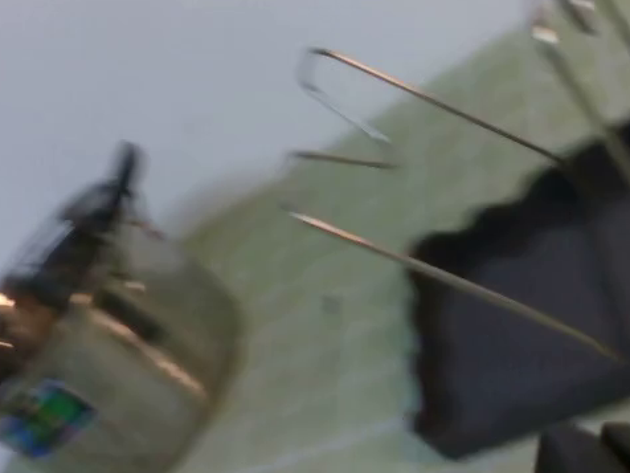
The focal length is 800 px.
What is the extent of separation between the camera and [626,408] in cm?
35.1

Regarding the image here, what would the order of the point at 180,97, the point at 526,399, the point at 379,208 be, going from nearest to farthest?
the point at 526,399, the point at 379,208, the point at 180,97

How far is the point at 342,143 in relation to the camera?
0.683m

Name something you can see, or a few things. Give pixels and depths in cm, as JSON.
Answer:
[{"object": "steel pot", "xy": [80, 357], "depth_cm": 51.4}]

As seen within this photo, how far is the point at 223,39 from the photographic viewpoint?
66.6cm

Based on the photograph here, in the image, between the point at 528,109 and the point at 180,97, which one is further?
the point at 180,97

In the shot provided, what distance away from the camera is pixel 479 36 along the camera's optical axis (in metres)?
0.638

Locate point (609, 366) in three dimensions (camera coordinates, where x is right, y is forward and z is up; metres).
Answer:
(0.122, 0.341, -0.054)

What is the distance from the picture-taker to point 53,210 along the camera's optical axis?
31.90 inches

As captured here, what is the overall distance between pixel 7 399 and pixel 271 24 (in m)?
0.352

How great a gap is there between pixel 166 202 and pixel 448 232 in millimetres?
385

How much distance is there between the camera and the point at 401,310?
491 millimetres

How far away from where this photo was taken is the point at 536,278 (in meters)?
0.430

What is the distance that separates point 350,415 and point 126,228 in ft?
0.667

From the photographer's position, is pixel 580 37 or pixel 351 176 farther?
pixel 351 176

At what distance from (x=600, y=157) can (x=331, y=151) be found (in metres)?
0.289

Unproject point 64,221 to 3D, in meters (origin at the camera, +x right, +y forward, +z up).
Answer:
(-0.214, 0.677, 0.013)

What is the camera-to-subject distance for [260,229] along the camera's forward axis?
687 mm
